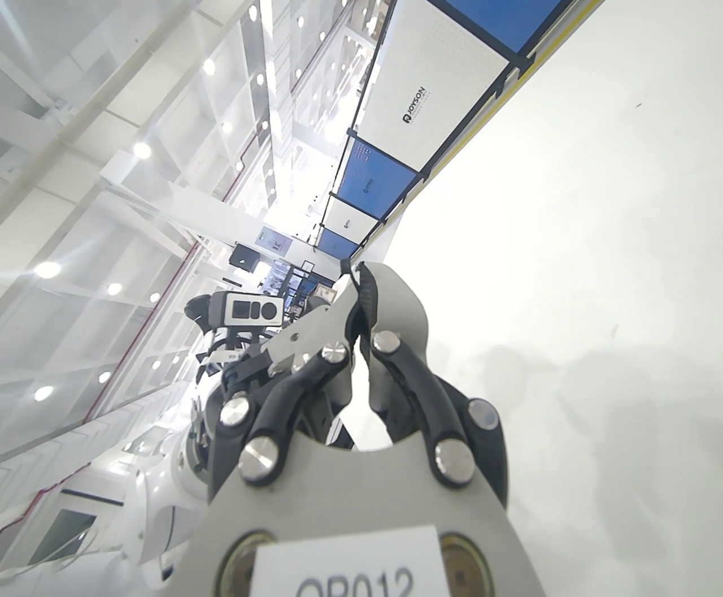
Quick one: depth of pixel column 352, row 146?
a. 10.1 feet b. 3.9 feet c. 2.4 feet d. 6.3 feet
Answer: a
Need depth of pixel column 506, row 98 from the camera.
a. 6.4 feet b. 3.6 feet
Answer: a
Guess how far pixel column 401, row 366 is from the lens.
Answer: 0.3 feet
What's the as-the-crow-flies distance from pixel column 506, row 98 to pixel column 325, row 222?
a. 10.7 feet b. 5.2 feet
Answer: a
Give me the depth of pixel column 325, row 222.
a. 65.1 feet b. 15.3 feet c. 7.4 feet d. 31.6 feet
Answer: b
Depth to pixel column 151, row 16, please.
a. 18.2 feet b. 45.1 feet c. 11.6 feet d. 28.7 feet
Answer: c
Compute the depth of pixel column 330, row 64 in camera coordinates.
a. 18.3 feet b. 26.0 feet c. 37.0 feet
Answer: a
